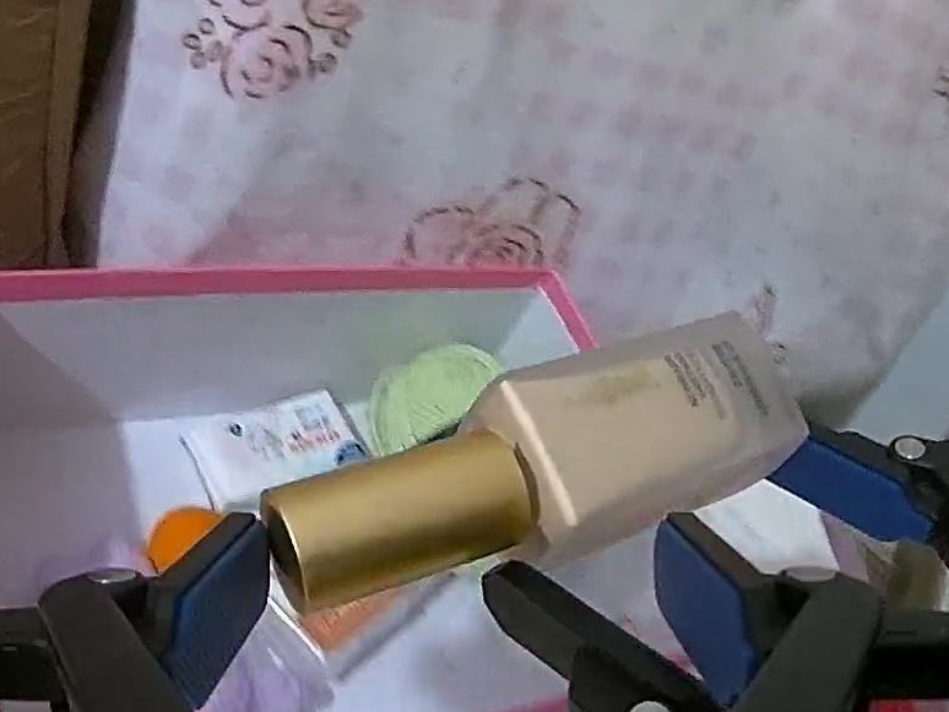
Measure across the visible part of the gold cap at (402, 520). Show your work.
Physical size ≈ 2.3 cm
Edges: (383, 457), (419, 577)
Size in the image = √((419 - 383)² + (577 - 457)²) = 125 px
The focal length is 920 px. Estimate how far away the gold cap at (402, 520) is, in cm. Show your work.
Distance from the camera = focal length · physical size / size in the image = 920 · 2.3 / 125 = 16.9 cm
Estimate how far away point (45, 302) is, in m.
0.337
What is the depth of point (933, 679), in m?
0.087
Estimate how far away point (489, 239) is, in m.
0.460
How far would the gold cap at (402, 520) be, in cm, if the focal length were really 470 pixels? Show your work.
Distance from the camera = focal length · physical size / size in the image = 470 · 2.3 / 125 = 8.6 cm
